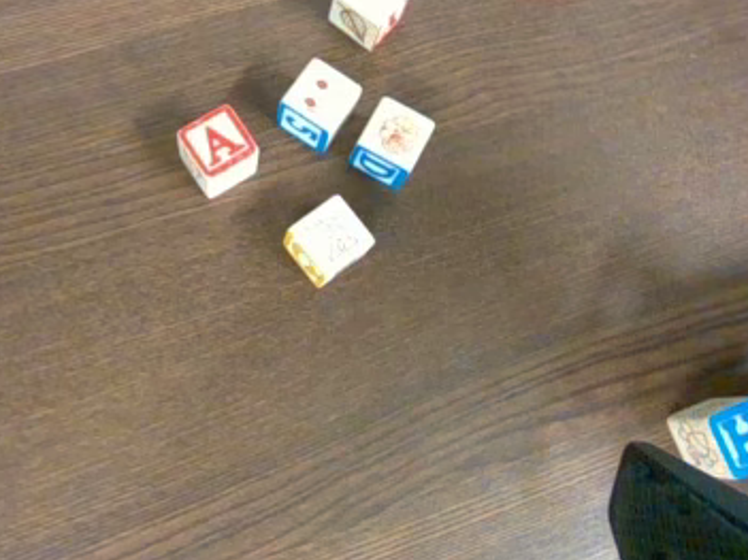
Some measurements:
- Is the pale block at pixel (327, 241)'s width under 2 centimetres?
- no
